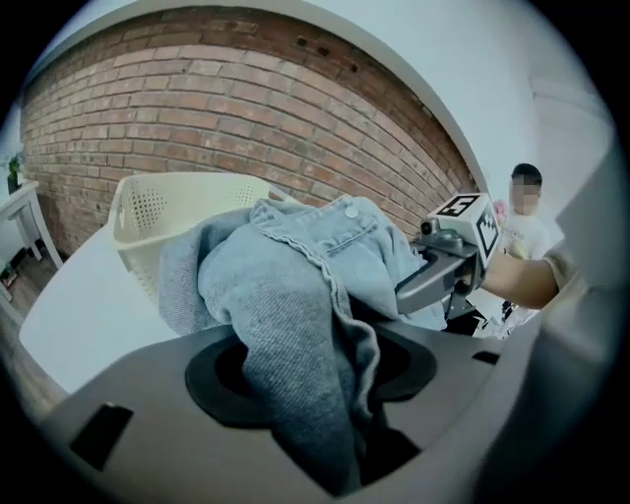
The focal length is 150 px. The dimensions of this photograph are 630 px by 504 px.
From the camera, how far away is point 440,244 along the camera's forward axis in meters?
0.155

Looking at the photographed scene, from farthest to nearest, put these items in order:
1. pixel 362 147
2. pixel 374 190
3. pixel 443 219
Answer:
pixel 374 190 → pixel 362 147 → pixel 443 219

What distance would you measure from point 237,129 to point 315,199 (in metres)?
0.378

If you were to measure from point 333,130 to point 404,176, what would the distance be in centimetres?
39.3

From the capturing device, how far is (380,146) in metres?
0.492

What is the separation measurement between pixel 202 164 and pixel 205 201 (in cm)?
20.0

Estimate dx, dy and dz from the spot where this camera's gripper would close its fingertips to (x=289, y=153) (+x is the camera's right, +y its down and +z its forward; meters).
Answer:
(-0.090, -0.387, 0.349)

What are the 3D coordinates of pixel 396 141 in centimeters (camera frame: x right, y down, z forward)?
(34.1, -44.6, 48.6)

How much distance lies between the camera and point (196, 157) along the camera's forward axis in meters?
0.383

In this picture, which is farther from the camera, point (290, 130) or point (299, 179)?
point (299, 179)

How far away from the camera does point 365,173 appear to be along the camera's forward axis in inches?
21.82

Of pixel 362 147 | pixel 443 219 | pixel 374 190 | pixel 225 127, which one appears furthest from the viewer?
pixel 374 190

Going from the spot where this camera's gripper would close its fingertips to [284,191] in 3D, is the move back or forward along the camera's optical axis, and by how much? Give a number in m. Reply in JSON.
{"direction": "forward", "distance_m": 0.428}

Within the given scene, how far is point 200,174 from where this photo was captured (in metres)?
0.297

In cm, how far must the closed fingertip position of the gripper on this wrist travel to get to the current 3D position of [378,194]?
66.0

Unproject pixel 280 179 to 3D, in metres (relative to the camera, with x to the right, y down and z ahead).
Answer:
(-0.122, -0.254, 0.506)

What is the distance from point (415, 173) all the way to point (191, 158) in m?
0.944

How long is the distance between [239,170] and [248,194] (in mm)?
121

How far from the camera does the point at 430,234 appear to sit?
170 millimetres

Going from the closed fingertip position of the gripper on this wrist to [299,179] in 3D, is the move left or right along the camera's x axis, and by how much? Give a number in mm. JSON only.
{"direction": "left", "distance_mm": 59}

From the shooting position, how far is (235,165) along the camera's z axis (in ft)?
1.447

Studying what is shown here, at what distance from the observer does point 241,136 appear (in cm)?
38.9

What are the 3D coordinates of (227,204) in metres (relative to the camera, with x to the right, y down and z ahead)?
(-0.256, -0.135, 0.399)

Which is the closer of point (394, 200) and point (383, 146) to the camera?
point (383, 146)

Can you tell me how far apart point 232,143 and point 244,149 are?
0.149 ft

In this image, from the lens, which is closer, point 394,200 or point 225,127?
point 225,127

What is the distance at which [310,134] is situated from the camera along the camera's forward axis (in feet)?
1.417
